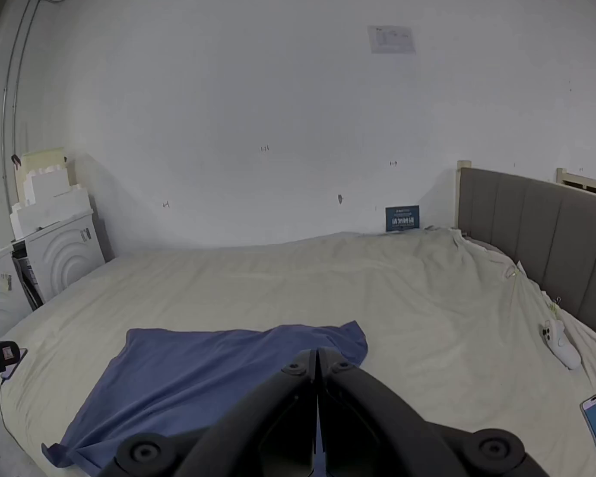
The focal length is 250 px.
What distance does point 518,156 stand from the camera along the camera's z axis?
933 mm

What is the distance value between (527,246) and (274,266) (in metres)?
0.859

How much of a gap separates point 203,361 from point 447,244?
89.5 centimetres

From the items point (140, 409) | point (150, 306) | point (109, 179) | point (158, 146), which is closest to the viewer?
point (140, 409)

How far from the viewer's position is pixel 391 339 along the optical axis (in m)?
0.462

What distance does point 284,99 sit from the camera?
1047 millimetres

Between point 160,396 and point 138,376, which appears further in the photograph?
point 138,376

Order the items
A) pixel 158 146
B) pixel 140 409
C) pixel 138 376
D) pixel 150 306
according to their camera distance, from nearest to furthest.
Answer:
pixel 140 409
pixel 138 376
pixel 150 306
pixel 158 146

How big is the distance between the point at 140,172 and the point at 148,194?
0.147 m

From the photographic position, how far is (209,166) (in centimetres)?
119.5

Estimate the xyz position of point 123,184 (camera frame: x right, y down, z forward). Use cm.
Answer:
(-111.6, -34.5, 129.6)

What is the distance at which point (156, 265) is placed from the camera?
42.91 inches

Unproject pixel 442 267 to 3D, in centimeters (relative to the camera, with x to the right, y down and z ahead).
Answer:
(45.1, 9.1, 67.9)

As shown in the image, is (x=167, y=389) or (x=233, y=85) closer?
(x=167, y=389)

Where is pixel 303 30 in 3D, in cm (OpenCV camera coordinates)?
(-0.1, -100.4, 91.5)

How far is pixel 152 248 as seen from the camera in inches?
55.01

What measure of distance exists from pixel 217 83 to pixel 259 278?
3.244ft

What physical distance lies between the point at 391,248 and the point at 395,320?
1.474ft

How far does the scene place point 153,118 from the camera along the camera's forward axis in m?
1.141

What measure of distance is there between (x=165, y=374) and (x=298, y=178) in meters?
0.972

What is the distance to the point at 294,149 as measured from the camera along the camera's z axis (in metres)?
1.119

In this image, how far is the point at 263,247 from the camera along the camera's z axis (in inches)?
45.77
